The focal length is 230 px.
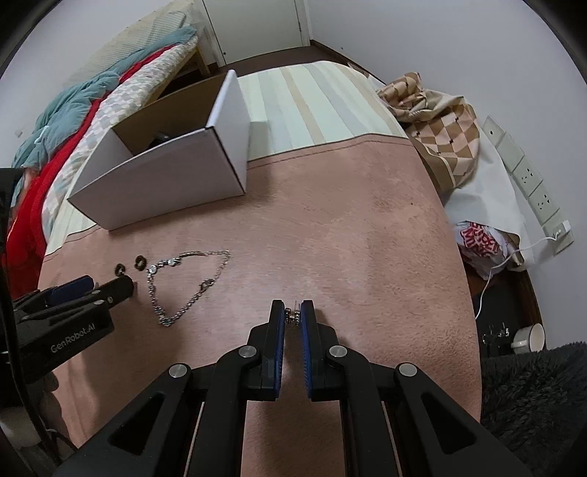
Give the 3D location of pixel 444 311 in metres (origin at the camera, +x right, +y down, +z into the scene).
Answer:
(0.100, 0.041, 0.119)

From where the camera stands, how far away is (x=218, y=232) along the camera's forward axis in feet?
0.560

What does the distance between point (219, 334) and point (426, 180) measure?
0.204m

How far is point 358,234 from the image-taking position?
15.2 centimetres

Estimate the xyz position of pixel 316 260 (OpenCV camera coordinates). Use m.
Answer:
(0.016, 0.007, 0.149)

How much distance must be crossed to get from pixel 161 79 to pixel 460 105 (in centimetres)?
117.0

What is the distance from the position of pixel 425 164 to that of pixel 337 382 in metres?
0.559

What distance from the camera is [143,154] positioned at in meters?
0.125

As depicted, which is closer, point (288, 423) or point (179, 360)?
point (288, 423)

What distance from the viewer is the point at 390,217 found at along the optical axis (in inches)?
6.05

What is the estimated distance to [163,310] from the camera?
149 millimetres

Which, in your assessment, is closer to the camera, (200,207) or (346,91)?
(200,207)

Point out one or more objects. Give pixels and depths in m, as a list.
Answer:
- pink cloth (330, 239): 0.153 m
- small sparkly earring (292, 316): 0.133 m
- plastic bag (481, 246): 0.394 m

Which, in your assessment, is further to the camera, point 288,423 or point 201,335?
point 201,335

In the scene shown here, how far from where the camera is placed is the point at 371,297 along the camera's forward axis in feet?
0.434

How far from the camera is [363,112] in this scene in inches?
8.41

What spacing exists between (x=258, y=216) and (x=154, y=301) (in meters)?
0.108

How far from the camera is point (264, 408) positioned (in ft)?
0.366
